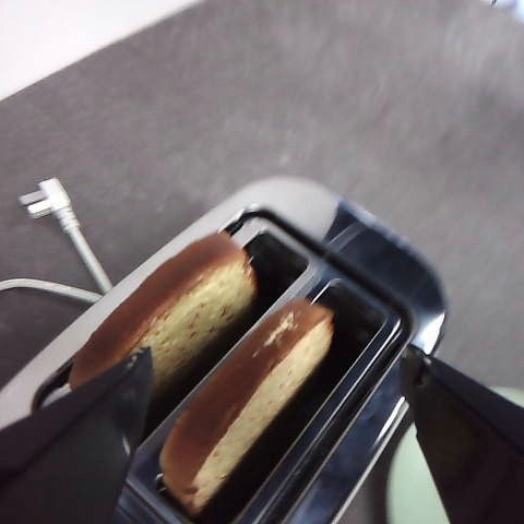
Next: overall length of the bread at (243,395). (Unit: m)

Around 0.101 metres long.

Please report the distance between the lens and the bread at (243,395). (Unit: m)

The camera is 0.201 metres from the bread at (243,395).

